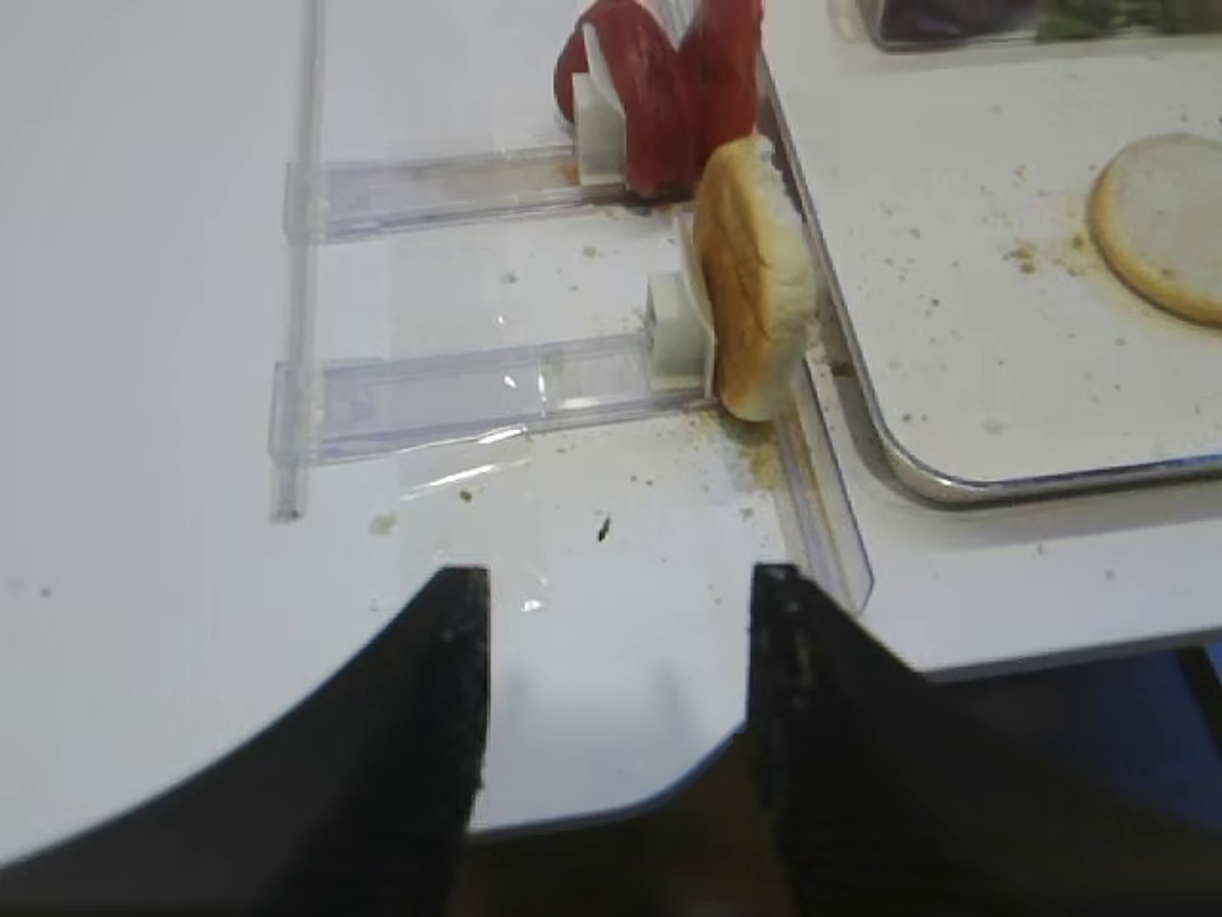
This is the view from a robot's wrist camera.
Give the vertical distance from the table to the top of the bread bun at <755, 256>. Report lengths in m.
0.086
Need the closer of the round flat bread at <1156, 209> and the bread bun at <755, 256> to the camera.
bread bun
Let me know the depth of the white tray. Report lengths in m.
0.338
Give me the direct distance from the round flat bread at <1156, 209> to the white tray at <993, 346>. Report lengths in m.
0.101
